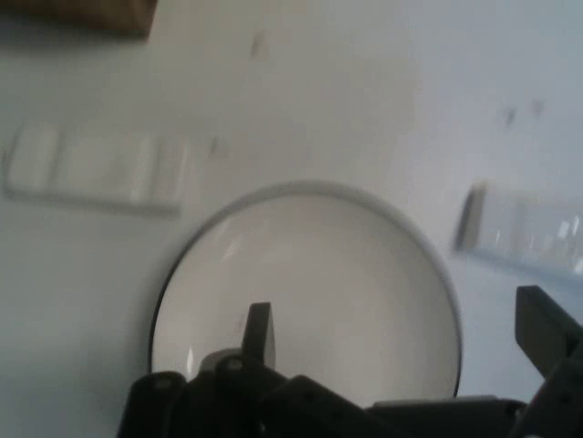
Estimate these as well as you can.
<question>Locate a small white ridged block with one point.</question>
<answer>(x=95, y=169)</answer>
<question>What is the depth value of the spot at pixel (x=230, y=135)?</question>
<answer>37.1 cm.</answer>
<question>Where in the image do you see a plate, and how far from the camera (in centimeters)?</question>
<answer>(x=309, y=293), 35.9 cm</answer>
